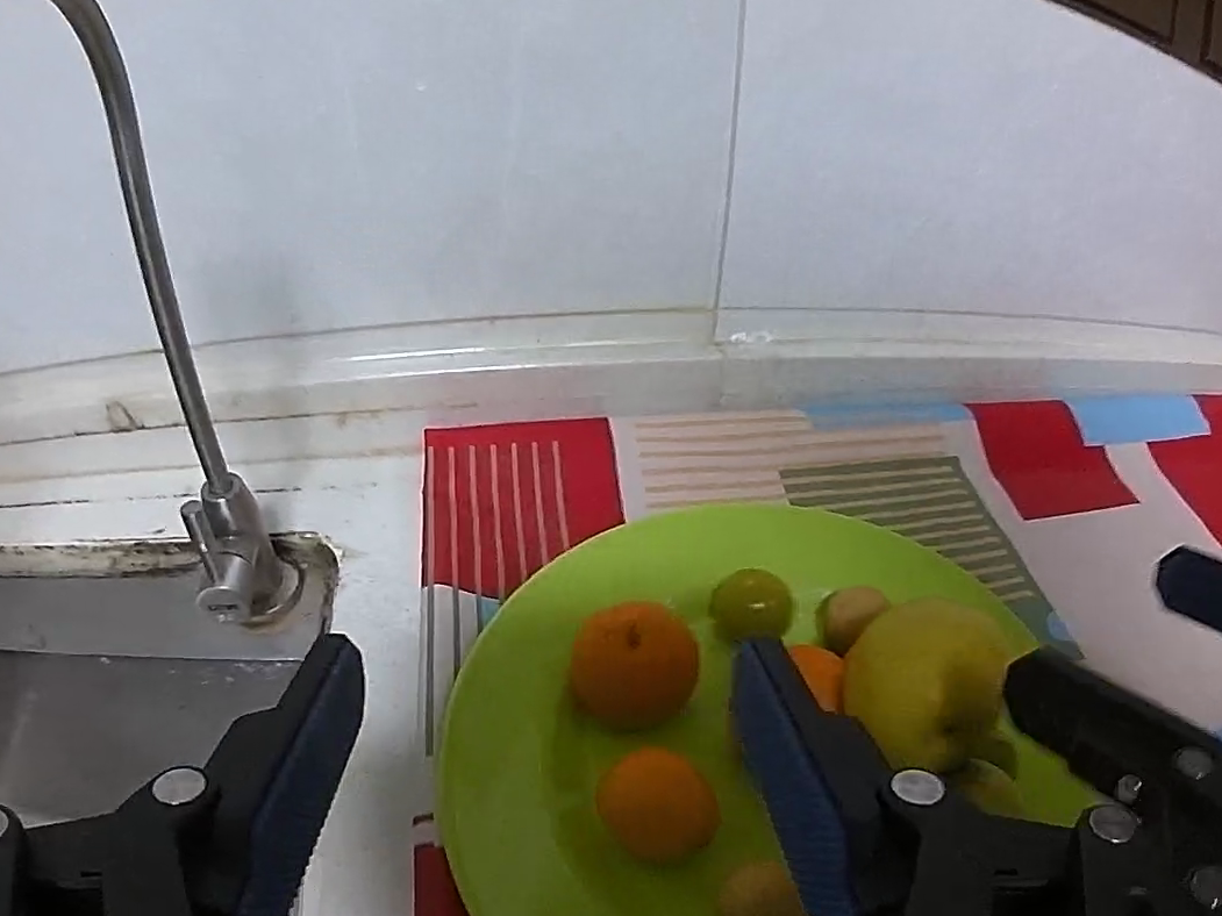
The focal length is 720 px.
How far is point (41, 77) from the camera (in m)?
0.227
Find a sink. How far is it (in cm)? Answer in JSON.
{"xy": [11, 699], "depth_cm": 24.8}
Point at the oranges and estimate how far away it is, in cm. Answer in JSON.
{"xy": [633, 655], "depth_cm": 21.5}
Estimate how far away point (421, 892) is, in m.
0.171
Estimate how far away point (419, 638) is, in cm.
25.8
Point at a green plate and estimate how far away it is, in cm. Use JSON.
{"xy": [511, 885], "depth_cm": 17.1}
